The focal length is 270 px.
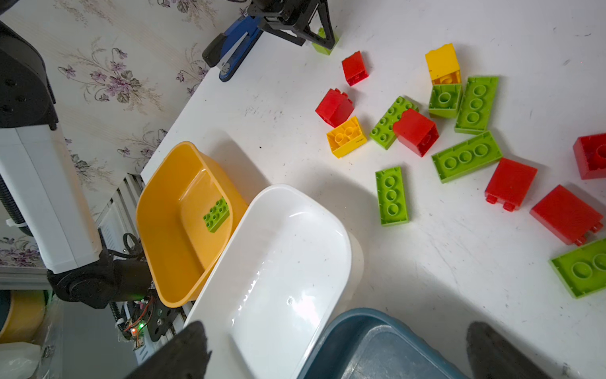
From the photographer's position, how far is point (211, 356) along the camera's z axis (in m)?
0.368

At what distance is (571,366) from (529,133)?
0.639 ft

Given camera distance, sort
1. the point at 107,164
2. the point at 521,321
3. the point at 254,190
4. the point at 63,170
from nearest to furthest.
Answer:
the point at 521,321 → the point at 63,170 → the point at 254,190 → the point at 107,164

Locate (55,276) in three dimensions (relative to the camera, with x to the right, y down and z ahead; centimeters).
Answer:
(-32.2, 10.6, 39.9)

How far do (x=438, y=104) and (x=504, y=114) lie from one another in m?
0.070

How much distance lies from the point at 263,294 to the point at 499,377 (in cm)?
33.7

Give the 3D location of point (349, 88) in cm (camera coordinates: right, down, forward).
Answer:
(7.3, -14.5, 40.1)

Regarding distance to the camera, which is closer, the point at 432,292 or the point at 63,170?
the point at 432,292

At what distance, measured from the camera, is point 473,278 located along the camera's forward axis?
24.5cm

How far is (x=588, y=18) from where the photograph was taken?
0.799 feet

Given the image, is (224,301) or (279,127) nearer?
(224,301)

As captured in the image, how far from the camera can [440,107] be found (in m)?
0.297

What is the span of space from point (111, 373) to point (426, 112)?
0.660 m

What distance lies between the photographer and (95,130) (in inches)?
25.81

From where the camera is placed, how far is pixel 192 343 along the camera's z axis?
0.298 feet

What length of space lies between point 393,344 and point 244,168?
1.120 feet

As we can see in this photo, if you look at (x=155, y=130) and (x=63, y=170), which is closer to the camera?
(x=63, y=170)

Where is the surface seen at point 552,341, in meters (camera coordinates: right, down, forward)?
(0.207, 0.118, 0.202)

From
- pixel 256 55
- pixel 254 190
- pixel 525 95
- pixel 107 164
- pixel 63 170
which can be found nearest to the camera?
pixel 525 95

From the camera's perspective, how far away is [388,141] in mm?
329

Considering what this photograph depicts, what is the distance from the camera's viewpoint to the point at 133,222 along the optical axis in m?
0.640

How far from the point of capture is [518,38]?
10.96 inches

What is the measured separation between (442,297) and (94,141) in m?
0.760
